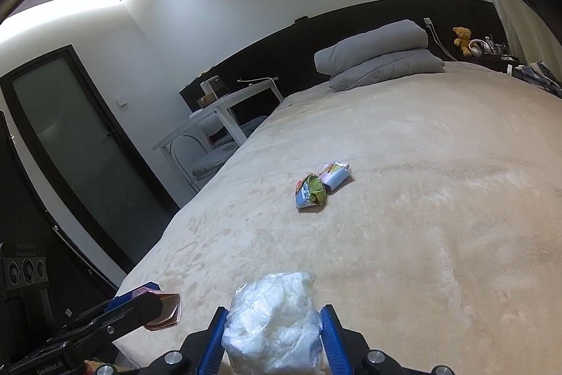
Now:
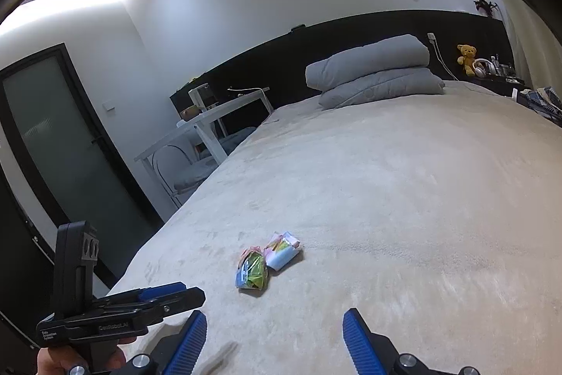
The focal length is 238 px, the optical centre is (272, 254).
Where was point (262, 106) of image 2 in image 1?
[272, 95]
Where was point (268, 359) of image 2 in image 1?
[344, 249]
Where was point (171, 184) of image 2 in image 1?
[190, 171]
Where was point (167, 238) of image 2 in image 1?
[206, 196]
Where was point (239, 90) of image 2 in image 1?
[249, 81]
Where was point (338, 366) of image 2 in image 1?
[408, 240]
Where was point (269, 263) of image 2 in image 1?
[326, 182]
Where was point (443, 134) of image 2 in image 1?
[448, 99]
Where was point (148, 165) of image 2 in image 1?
[166, 153]
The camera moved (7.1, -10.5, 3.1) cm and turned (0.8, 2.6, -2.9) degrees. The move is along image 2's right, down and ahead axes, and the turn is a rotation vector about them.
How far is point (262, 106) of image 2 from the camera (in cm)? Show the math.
Same point in image 1: (272, 95)
Lens distortion: too large to triangulate
Depth ≈ 167.4 cm
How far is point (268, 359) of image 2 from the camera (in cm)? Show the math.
Same point in image 1: (344, 249)
Lens distortion: too large to triangulate
Depth ≈ 22.6 cm
